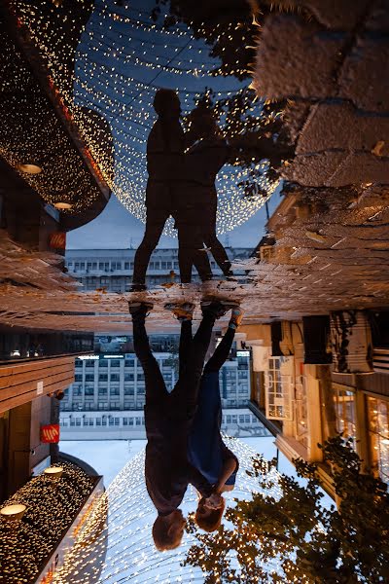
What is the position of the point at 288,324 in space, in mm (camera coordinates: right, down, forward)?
(2515, 873, 10211)

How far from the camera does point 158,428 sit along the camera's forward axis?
11.7 ft

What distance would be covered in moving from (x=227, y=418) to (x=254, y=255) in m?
40.8

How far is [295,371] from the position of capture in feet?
42.7

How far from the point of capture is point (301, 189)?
5.74ft

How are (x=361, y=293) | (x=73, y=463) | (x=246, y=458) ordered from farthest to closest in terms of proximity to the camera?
(x=73, y=463) > (x=246, y=458) > (x=361, y=293)

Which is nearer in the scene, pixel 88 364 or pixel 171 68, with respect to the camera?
pixel 171 68

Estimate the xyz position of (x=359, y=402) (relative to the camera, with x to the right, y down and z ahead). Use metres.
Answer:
(3.63, 2.43, 8.39)

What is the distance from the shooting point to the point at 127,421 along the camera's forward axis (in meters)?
42.5

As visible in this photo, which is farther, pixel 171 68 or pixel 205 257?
pixel 205 257

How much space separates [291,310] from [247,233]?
478cm

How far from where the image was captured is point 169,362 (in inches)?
1372

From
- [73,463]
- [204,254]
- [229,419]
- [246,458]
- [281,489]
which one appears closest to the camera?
[204,254]

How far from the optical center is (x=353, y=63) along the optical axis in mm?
956

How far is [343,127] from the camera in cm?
125

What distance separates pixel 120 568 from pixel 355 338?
472cm

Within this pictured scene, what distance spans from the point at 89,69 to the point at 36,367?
29.8 ft

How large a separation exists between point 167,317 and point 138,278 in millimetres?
3767

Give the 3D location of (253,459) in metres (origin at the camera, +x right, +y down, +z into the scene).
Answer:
(1.11, 3.16, 7.18)

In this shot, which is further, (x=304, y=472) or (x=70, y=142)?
(x=304, y=472)

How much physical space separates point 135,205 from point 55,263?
1.20m

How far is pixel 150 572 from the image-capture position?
190 inches

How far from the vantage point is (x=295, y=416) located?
13.8 meters
